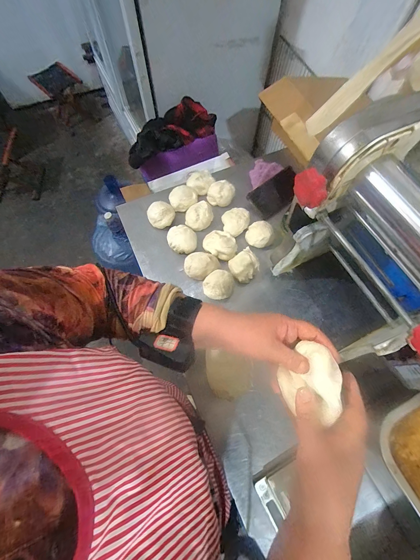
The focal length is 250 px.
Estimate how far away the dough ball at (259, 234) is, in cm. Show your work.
Edge pixels: (244, 234), (274, 234)
Real size ~ 7.3 cm
Apparent size = 274 - 244 = 30 px
Distance from the camera = focal length * real size / apparent size = 250 * 7.3 / 30 = 60.8 cm
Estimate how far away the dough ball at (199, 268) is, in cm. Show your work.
Edge pixels: (183, 266), (220, 266)
Real size ~ 8.6 cm
Apparent size = 220 - 183 = 37 px
Distance from the camera = focal length * real size / apparent size = 250 * 8.6 / 37 = 58.1 cm
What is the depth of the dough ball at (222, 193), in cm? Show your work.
Edge pixels: (207, 193), (235, 193)
Real size ~ 7.6 cm
Apparent size = 235 - 207 = 28 px
Distance from the camera = focal length * real size / apparent size = 250 * 7.6 / 28 = 67.9 cm
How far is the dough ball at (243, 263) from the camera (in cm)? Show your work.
Edge pixels: (233, 276), (256, 257)
Real size ~ 7.0 cm
Apparent size = sqrt((256 - 233)**2 + (276 - 257)**2) = 30 px
Distance from the camera = focal length * real size / apparent size = 250 * 7.0 / 30 = 58.3 cm
